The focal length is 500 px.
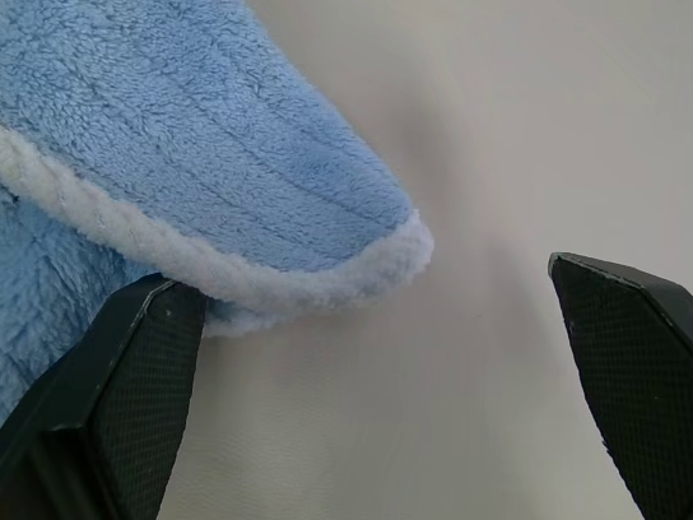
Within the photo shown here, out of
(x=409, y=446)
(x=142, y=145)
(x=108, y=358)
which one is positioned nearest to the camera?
(x=108, y=358)

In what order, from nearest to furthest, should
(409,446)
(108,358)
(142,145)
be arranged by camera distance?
(108,358) → (142,145) → (409,446)

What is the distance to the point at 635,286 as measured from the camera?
0.251ft

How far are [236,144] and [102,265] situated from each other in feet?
0.120

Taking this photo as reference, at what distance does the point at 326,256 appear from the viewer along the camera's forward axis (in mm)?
105

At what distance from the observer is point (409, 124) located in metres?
0.139

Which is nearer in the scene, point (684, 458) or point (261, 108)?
point (684, 458)

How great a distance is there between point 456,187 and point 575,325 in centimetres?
5.9

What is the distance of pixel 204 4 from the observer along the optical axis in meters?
0.101

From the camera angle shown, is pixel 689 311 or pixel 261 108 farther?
pixel 261 108

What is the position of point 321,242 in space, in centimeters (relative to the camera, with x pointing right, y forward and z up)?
(-0.5, 10.5, 0.4)

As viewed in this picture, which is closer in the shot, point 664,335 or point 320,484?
point 664,335

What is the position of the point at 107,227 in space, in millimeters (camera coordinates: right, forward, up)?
(-37, 76, 5)

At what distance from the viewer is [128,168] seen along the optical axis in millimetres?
85

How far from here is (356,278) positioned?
10.6 cm

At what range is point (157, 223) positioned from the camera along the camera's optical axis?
0.262 feet

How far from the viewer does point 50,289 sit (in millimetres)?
77

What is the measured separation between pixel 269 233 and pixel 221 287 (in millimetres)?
19

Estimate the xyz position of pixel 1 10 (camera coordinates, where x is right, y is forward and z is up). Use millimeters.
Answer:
(-57, 79, 41)

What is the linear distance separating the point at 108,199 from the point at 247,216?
0.027m

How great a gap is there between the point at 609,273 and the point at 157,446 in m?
0.075

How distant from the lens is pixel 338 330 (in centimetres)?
11.5

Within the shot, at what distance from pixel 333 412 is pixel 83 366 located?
64 mm
